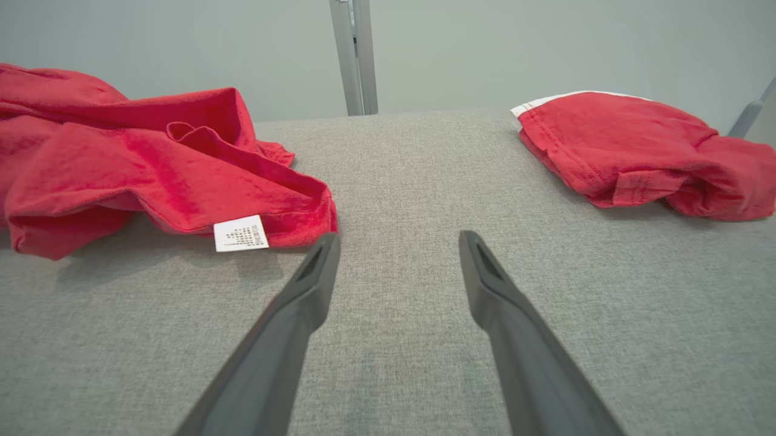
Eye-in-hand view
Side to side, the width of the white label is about 27 mm.
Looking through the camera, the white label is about 177 mm away.
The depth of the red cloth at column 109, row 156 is 186 mm.
